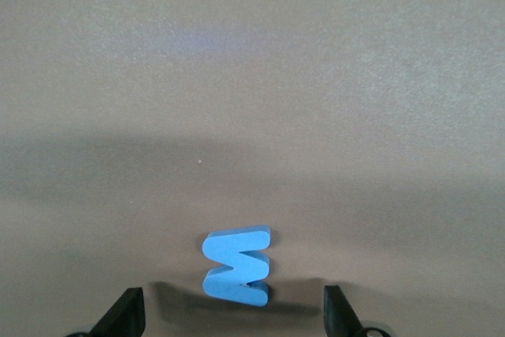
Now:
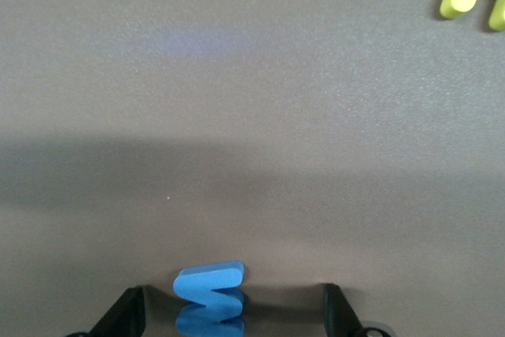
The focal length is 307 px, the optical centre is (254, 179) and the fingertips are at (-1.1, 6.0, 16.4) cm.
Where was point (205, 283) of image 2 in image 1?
[233, 245]
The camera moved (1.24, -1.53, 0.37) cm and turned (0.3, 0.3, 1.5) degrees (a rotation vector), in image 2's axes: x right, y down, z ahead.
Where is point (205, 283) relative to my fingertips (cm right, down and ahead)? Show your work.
In image 1: (233, 245)
Lens distortion: small
Corrected for the turn = (233, 245) rotated by (-0.3, -0.3, -1.5) degrees = (233, 247)
Parallax in y = 247 - 283 = -36 px
Pixels from centre = 247 - 179 = 68 px
Depth = (focal length * move down - pixels from centre * move ahead) / parallax = (307 * (-1.53) - 68 * 0.37) / (-36) = (-469.71 - 25.16) / (-36) = -494.87 / (-36) = 13.7 cm
Right of the camera = (x - centre x) * depth / focal length = (205 - 254) * 13.7 / 307 = -2.2 cm
Down from the camera = (y - centre y) * depth / focal length = (283 - 179) * 13.7 / 307 = 4.6 cm
From the fingertips = (right, down, depth) - fingertips = (-2.2, 4.6, 13.7) - (-1.1, 6.0, 16.4) = (-1.1, -1.4, -2.7) cm
Between the fingers? maybe
